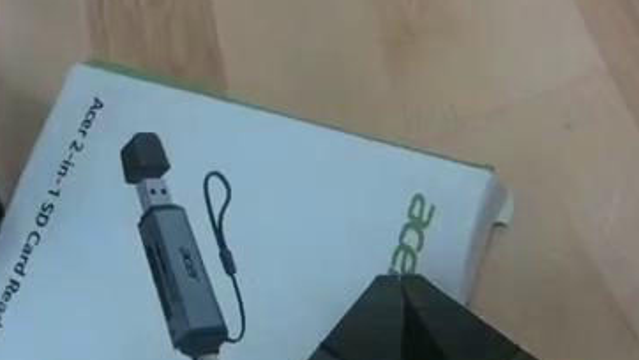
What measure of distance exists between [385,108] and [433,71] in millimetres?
12

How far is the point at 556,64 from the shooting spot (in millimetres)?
103

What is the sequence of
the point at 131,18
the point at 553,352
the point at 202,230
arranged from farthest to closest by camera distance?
1. the point at 131,18
2. the point at 202,230
3. the point at 553,352

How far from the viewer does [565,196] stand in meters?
0.09

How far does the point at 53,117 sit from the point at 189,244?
5.1 cm

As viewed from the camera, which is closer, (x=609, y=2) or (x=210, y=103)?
(x=609, y=2)

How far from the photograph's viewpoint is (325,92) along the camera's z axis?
12.0 centimetres

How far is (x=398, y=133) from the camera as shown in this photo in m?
0.11

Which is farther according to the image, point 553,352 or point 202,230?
point 202,230

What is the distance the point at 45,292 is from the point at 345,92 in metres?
0.08

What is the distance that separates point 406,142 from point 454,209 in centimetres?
1.8

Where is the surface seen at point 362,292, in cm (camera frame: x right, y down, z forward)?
(0.8, 1.9, 9.7)

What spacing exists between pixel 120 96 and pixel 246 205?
4.3 cm

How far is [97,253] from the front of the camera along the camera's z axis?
122 mm

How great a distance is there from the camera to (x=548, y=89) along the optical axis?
0.336ft

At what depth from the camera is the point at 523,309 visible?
8.8 cm

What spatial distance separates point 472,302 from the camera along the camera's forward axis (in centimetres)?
9.2

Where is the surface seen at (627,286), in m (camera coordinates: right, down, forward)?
(0.046, 0.016, 0.083)

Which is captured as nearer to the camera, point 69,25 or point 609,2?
point 609,2

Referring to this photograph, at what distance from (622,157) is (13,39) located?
0.16 meters

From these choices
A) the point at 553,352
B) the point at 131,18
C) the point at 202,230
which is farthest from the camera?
the point at 131,18

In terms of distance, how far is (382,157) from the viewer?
10.5 cm

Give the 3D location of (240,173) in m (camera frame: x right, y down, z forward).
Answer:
(-0.016, -0.001, 0.116)
